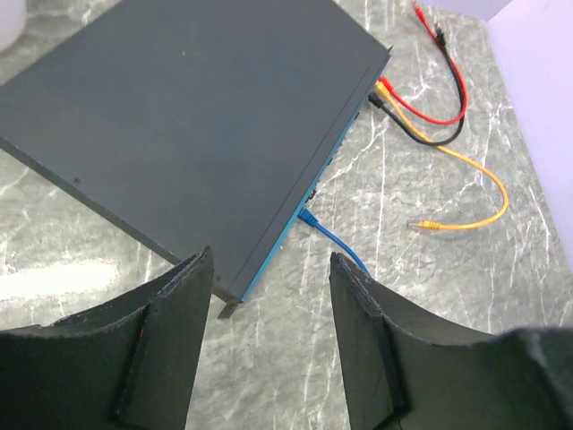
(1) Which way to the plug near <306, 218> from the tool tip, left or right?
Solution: Right for the plug near <306, 218>.
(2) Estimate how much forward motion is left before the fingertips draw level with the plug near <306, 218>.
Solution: 7.5 in ahead.
